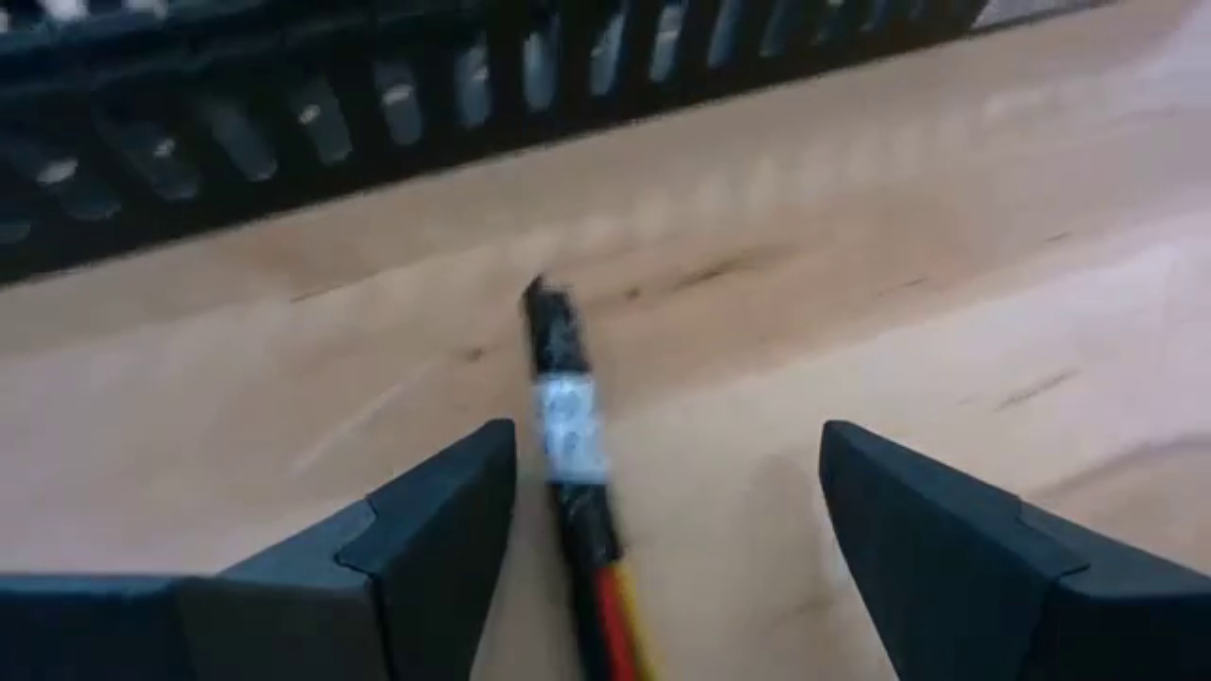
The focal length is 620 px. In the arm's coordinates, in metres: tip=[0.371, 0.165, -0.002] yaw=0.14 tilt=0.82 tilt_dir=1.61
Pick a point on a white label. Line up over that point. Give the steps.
White label: pixel (564, 396)
Spot straight below the gripper: (653, 472)
Error right in the image ~ -0.018 m
Error up in the image ~ 0.012 m
Image right, in the arm's axes = (cos(yaw), sin(yaw)) = (cos(0.14), sin(0.14)) = (0.990, 0.140)
Image up, in the arm's axes = (-sin(yaw), cos(yaw)) = (-0.140, 0.990)
Move = error right * image right + error up * image up = -0.018 * (0.990, 0.140) + 0.012 * (-0.140, 0.990) = (-0.019, 0.009) m
Target = tip + move = (0.371, 0.165) + (-0.019, 0.009) = (0.352, 0.174) m
Length of the move = sqrt((-0.019)**2 + 0.009**2) = 0.021 m
Lined up to begin with (within 0.02 m)? 0.021 >= 0.02, so no
